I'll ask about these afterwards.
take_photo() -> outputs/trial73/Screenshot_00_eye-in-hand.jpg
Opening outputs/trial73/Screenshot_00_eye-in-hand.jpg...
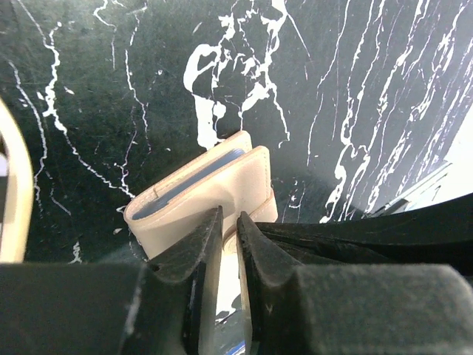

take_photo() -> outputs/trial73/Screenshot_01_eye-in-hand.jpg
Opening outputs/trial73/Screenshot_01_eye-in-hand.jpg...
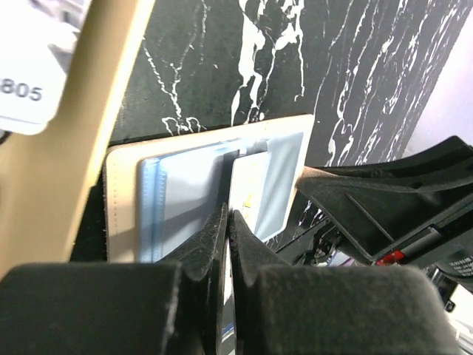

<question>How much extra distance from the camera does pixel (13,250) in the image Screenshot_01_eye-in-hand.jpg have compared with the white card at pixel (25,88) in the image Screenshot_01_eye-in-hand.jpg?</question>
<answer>3.0 cm</answer>
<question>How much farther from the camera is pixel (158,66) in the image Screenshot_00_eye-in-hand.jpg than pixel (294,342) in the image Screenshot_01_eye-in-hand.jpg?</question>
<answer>8.0 cm</answer>
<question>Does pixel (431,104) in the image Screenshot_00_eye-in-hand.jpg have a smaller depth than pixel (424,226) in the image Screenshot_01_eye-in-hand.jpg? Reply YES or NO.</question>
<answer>NO</answer>
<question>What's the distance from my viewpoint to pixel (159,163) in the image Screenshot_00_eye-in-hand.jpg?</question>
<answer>13.1 cm</answer>
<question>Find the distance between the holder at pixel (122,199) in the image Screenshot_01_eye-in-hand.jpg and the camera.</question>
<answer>12.0 cm</answer>
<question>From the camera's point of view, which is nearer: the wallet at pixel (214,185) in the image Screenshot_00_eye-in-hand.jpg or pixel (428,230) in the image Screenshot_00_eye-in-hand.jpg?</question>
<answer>Pixel (428,230) in the image Screenshot_00_eye-in-hand.jpg</answer>
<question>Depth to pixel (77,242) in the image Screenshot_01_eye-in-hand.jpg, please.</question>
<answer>11.8 cm</answer>
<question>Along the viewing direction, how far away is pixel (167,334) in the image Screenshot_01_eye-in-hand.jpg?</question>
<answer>3.3 cm</answer>
